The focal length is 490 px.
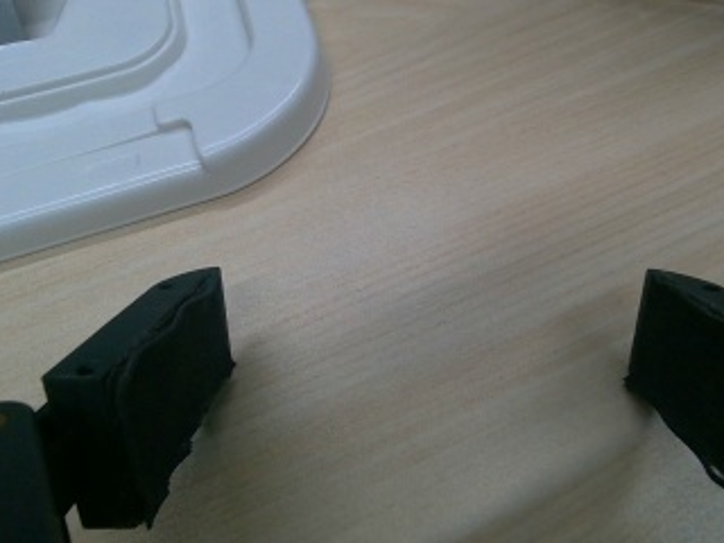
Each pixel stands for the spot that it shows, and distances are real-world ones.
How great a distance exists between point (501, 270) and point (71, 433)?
8.9cm

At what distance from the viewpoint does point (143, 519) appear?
6.6 centimetres

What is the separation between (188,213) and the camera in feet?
0.411

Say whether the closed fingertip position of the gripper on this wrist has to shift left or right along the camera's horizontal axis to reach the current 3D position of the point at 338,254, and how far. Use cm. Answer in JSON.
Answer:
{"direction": "left", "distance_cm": 2.2}

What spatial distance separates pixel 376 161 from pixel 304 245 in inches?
1.21

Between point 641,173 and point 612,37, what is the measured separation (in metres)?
0.052

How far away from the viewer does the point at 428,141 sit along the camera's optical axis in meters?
0.133

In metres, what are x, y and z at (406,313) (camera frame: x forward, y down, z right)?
(0.112, 0.010, 0.010)

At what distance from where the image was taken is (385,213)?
12.3 cm

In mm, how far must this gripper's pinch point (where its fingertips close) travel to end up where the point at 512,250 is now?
25

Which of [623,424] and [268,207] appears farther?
[268,207]

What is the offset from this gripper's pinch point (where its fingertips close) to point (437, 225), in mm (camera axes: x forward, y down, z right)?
(9, -19, 3)

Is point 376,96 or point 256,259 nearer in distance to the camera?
point 256,259

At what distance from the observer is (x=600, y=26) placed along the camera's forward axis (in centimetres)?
15.1

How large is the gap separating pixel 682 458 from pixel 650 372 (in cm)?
2.8

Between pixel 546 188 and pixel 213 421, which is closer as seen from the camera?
pixel 213 421

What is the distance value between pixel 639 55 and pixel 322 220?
0.110 metres

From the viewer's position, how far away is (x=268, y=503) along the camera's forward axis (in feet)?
0.313

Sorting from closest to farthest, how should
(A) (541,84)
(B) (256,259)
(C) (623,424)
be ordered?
(C) (623,424) < (B) (256,259) < (A) (541,84)

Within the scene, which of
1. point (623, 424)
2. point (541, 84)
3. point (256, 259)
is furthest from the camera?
point (541, 84)

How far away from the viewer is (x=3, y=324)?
114mm

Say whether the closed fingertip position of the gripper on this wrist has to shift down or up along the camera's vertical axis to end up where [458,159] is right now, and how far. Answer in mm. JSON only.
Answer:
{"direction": "up", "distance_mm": 37}

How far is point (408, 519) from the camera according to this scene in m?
0.093

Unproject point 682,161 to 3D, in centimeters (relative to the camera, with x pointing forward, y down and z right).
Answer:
(12.7, -3.0, 8.6)

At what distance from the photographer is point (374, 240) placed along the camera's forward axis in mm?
120

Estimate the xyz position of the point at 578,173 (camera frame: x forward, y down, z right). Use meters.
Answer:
(0.127, -0.026, 0.057)

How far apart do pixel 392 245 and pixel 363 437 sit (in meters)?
0.045
